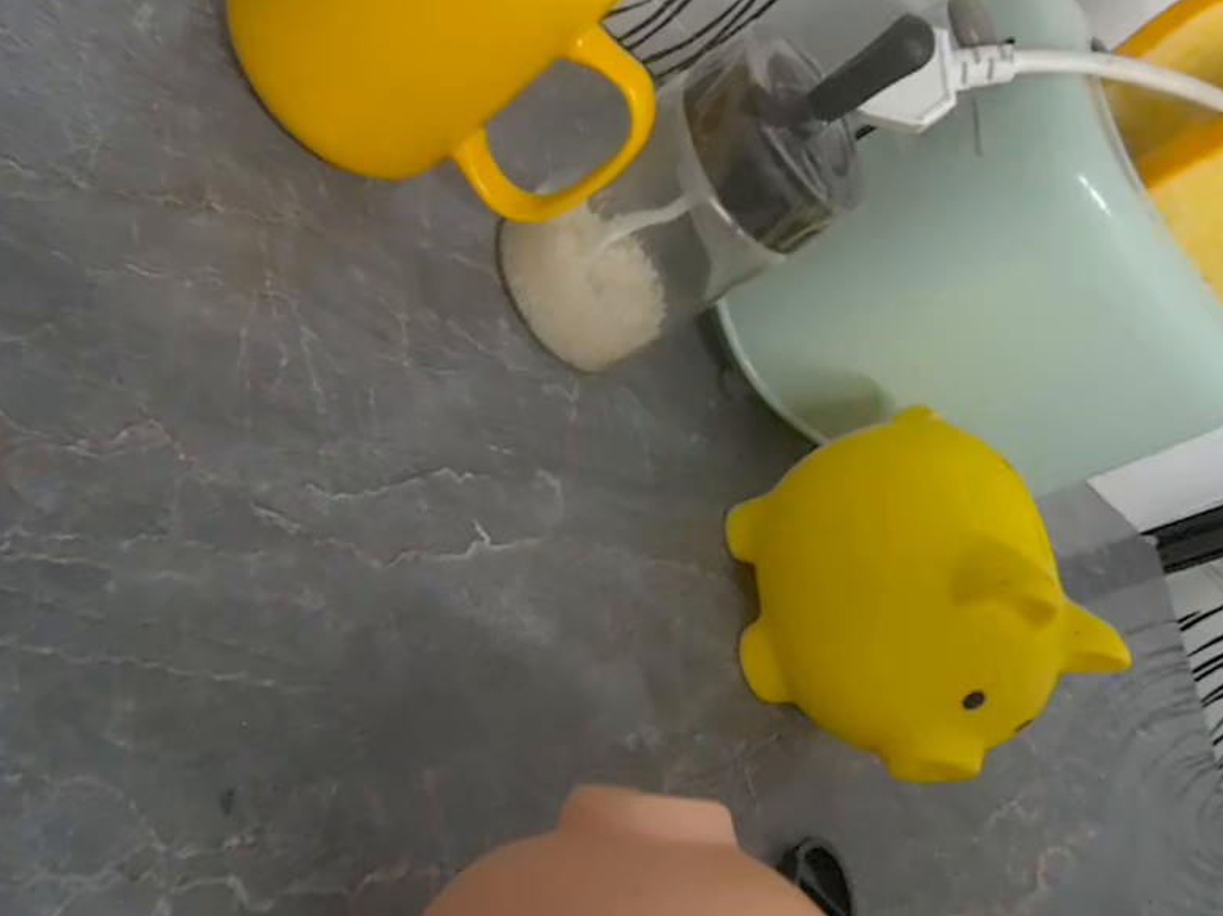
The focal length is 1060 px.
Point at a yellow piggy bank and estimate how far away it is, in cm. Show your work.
Pixel: (913, 630)
Endpoints: (769, 700), (1037, 511)
Apparent span = √((1037 − 769)² + (700 − 511)²) = 328 px
Physical span ≈ 11.0 cm
Depth = focal length × physical span / apparent span = 1060 × 11.0 / 328 = 35.5 cm
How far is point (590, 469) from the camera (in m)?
0.365
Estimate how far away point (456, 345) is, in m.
0.339
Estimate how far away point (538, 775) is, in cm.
30.0
